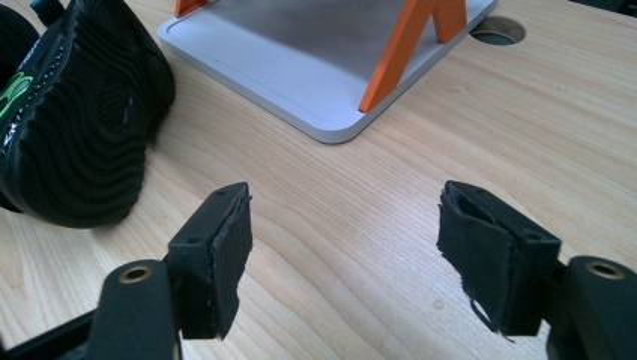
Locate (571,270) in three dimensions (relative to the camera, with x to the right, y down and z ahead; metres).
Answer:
(0.050, 0.018, 0.064)

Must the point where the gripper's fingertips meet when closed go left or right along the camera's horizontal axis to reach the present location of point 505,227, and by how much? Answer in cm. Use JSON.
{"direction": "right", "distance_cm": 3.4}

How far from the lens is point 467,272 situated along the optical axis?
0.087 metres

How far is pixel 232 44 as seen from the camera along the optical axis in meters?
0.297

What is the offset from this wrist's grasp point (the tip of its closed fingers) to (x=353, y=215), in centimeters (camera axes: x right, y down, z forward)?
(1.3, 1.5, 8.4)

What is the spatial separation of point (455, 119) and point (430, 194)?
7.0cm

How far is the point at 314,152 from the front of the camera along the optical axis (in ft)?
0.746

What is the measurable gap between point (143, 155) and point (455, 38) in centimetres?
26.5

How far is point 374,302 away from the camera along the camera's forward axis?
0.546 ft

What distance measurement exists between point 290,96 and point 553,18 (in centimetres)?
26.1

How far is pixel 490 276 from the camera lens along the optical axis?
0.255ft

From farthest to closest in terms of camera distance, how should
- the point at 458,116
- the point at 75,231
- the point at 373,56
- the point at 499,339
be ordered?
the point at 373,56 → the point at 458,116 → the point at 75,231 → the point at 499,339

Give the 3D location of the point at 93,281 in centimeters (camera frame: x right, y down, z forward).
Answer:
(-12.7, 5.8, 18.3)

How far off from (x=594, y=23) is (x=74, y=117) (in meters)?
0.411

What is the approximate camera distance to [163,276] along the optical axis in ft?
0.208

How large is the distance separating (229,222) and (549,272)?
2.85 inches

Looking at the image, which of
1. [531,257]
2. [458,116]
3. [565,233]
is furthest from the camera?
[458,116]

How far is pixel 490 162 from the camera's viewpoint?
0.212m

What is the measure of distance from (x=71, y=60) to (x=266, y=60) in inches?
5.49

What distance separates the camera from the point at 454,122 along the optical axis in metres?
0.234

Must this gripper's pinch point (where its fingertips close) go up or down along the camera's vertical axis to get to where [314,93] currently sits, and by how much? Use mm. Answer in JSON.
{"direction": "up", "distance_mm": 71}

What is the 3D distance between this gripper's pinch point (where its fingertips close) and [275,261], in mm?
87

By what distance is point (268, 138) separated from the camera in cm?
23.7

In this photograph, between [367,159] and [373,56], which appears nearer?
[367,159]

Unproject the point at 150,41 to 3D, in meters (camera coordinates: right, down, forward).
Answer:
(-0.132, -0.110, 0.257)

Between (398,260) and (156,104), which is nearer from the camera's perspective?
(398,260)
